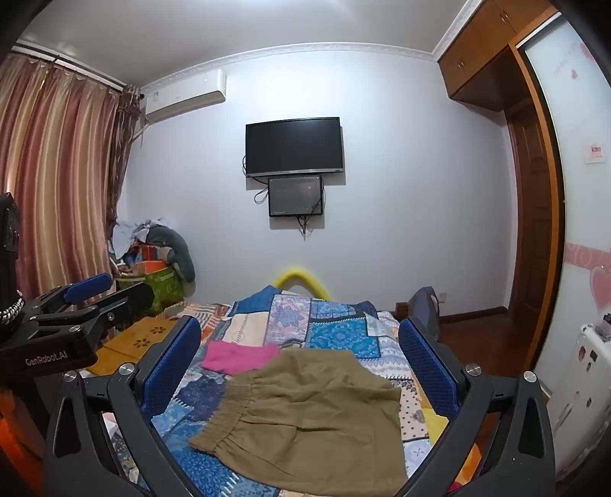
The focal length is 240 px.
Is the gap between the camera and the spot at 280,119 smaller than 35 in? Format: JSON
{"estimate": false}
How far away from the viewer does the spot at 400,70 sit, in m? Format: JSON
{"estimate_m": 1.50}
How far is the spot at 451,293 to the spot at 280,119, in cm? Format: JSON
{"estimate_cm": 210}
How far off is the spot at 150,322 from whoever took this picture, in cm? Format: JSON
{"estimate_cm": 100}
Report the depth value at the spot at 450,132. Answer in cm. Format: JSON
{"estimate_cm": 154}
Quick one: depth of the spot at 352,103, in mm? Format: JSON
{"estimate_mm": 1607}
